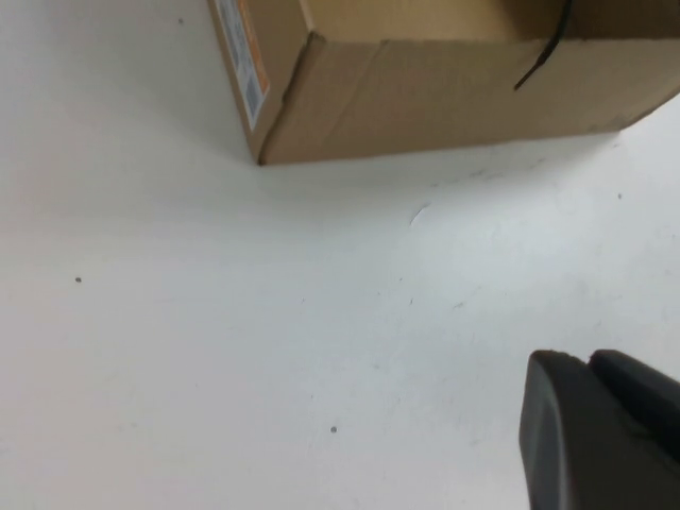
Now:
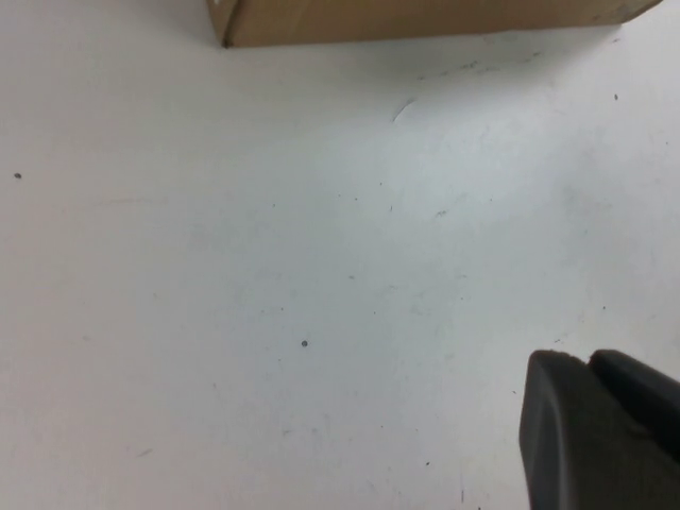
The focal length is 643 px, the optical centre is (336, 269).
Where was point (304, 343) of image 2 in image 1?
[333, 429]
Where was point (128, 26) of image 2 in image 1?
[177, 150]
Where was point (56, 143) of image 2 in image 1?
[113, 251]
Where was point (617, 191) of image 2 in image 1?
[627, 283]
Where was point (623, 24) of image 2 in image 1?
[621, 131]
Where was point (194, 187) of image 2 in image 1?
[232, 286]
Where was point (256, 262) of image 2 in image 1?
[287, 353]
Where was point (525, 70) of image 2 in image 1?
[531, 175]
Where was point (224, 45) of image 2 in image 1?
[259, 163]
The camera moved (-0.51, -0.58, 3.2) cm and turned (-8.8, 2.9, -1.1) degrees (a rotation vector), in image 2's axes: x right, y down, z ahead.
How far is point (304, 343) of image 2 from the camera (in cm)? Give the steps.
Same point in image 1: (333, 429)
Lens distortion: small
With the camera's turn undone = (333, 429) rotated by (8.8, -2.9, 1.1) degrees = (299, 327)
Disparity in y = 327 - 343 = -16 px
Pixels from centre = 327 - 269 = 58 px
Depth = (focal length * move down - pixels from centre * move ahead) / disparity = (643 * (-0.58) - 58 * 3.2) / (-16) = (-372.94 - 185.6) / (-16) = -558.54 / (-16) = 34.9 cm
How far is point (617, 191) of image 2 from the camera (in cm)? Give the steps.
Same point in image 1: (627, 283)
Lens distortion: small
With the camera's turn undone = (627, 283) rotated by (8.8, -2.9, 1.1) degrees = (591, 190)
Disparity in x = 591 - 617 = -26 px
Pixels from centre = 591 - 336 = 255 px
Depth = (focal length * move right - pixels from centre * move ahead) / disparity = (643 * (-0.51) - 255 * 3.2) / (-26) = (-327.93 - 816) / (-26) = -1143.93 / (-26) = 44.0 cm
